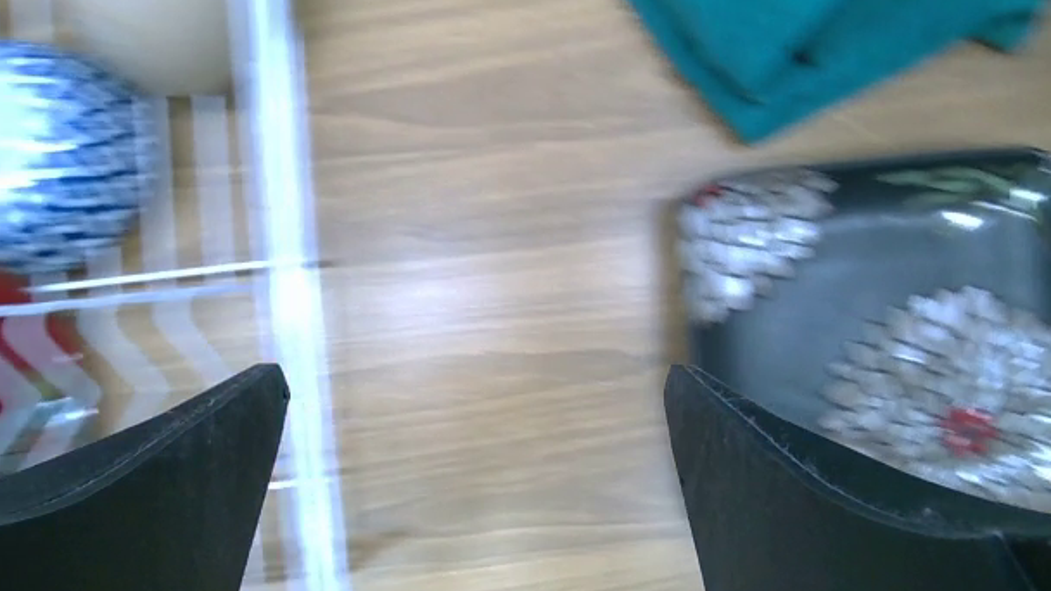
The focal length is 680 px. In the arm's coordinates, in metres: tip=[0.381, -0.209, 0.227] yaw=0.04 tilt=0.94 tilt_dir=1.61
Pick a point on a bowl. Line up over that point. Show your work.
Bowl: at (40, 159)
Where the gripper would land: (490, 358)
Error right in the picture ≈ -0.198 m
Error up in the picture ≈ 0.088 m
Picture right, in the arm's axes = (cos(yaw), sin(yaw)) = (cos(0.04), sin(0.04)) = (0.999, 0.040)
Picture up, in the arm's axes = (-sin(yaw), cos(yaw)) = (-0.040, 0.999)
Move = error right × picture right + error up × picture up = -0.198 × (0.999, 0.040) + 0.088 × (-0.040, 0.999) = (-0.201, 0.080) m
Target = tip + move = (0.381, -0.209) + (-0.201, 0.080) = (0.180, -0.129) m
Length of the move = √((-0.201)² + 0.080²) = 0.216 m
Lined up before the move (within 0.02 m)? 0.216 ≥ 0.02, so no
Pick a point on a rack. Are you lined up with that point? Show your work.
Rack: at (273, 133)
Where the gripper would land: (490, 358)
Error right in the picture ≈ -0.116 m
Error up in the picture ≈ 0.120 m
Picture right, in the arm's axes = (cos(yaw), sin(yaw)) = (cos(0.04), sin(0.04)) = (0.999, 0.040)
Picture up, in the arm's axes = (-sin(yaw), cos(yaw)) = (-0.040, 0.999)
Move = error right × picture right + error up × picture up = -0.116 × (0.999, 0.040) + 0.120 × (-0.040, 0.999) = (-0.121, 0.115) m
Target = tip + move = (0.381, -0.209) + (-0.121, 0.115) = (0.260, -0.094) m
Length of the move = √((-0.121)² + 0.115²) = 0.167 m
Lined up (within 0.02 m)? 0.167 ≥ 0.02, so no
